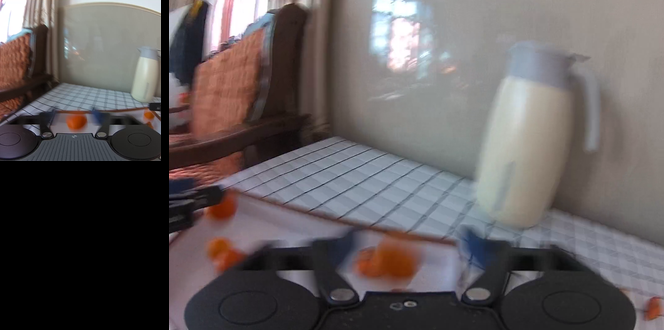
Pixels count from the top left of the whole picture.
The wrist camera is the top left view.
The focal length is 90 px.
**Question:** Is the spot at pixel (44, 62) less than 900mm out from the lens?
**Answer:** yes

**Question:** Could you tell me how far apart the woven cushion at (4, 64) and the spot at pixel (150, 99) really are?
**Answer:** 973mm

**Question:** Who's closer to the camera, the woven cushion at (4, 64) or the spot at pixel (150, 99)?
**Answer:** the spot at pixel (150, 99)

**Question:** Need depth of the spot at pixel (83, 78) from the camera.
**Answer:** 599mm

**Question:** distance from the spot at pixel (48, 97) to the spot at pixel (44, 62)?
**Answer:** 272mm

**Question:** The spot at pixel (48, 97) is how far from the camera?
**Answer:** 403mm

**Question:** Estimate the real-world distance between the spot at pixel (33, 40) and the spot at pixel (127, 103).
**Answer:** 582mm

**Question:** Please verify whether the lens is less than 1000mm from the spot at pixel (33, 40).
**Answer:** yes

